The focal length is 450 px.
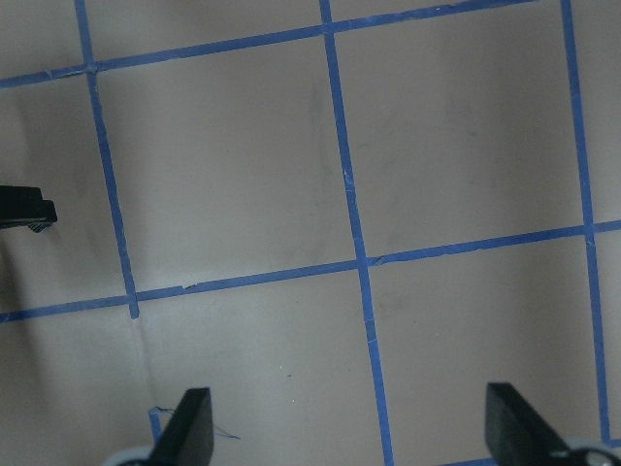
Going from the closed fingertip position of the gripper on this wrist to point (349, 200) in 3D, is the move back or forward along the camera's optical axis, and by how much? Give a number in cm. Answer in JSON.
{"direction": "forward", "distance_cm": 30.4}

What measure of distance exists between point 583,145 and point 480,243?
0.142m

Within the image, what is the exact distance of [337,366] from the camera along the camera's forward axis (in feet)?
1.598

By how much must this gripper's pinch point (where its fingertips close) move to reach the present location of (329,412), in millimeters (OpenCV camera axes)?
(7, 137, 333)

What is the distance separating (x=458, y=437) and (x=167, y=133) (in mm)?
450

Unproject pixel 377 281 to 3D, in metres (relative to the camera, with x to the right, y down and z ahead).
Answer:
(0.070, 0.049, 0.475)

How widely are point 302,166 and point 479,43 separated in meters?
0.213

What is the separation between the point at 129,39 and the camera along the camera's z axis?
1.455 ft

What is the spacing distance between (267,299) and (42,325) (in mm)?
243

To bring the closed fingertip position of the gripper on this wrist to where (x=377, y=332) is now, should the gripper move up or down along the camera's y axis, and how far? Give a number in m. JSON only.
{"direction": "down", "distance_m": 0.047}

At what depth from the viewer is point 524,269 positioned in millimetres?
474

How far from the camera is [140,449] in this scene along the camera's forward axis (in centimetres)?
49.7

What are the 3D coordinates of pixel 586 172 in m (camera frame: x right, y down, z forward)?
(0.282, -0.064, 0.460)

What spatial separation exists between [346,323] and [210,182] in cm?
20.7

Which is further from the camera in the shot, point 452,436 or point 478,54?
point 452,436

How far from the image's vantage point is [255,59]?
44.6 centimetres

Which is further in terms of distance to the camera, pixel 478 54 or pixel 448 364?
pixel 448 364

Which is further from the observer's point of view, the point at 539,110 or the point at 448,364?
the point at 448,364

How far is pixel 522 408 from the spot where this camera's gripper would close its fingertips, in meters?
0.059

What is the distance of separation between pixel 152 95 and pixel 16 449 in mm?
418

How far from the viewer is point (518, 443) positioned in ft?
0.401

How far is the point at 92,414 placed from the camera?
0.493 metres

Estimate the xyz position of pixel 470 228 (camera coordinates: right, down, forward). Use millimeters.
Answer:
(165, -6, 468)

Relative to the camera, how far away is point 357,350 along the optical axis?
485 millimetres

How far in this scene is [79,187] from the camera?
0.463 metres
